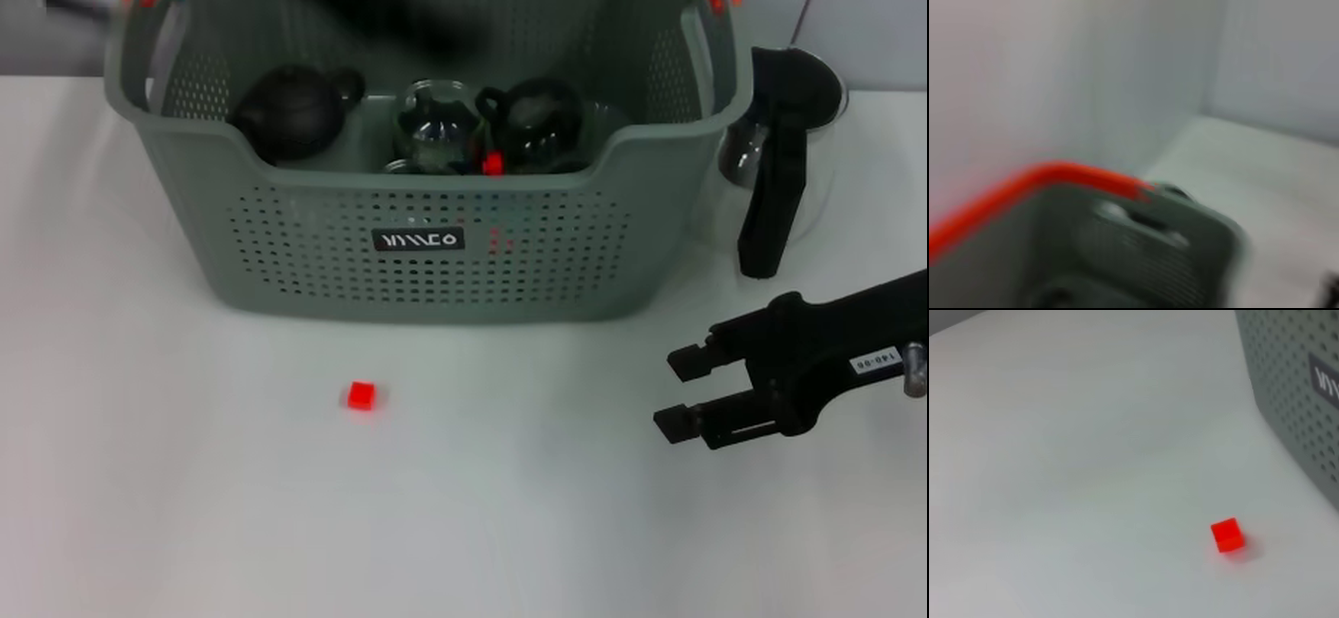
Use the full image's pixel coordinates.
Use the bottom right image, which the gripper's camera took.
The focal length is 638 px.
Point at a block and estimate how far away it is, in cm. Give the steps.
Pixel: (1227, 536)
Endpoints: (1224, 519), (1233, 552)
Apparent size = √((1233 - 1224)² + (552 - 519)²) = 34 px
True size ≈ 2.0 cm
Depth = focal length · true size / apparent size = 638 · 2.0 / 34 = 37.5 cm
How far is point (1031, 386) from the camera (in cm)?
58.3
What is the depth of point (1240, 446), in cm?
44.4
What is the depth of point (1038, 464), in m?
0.50
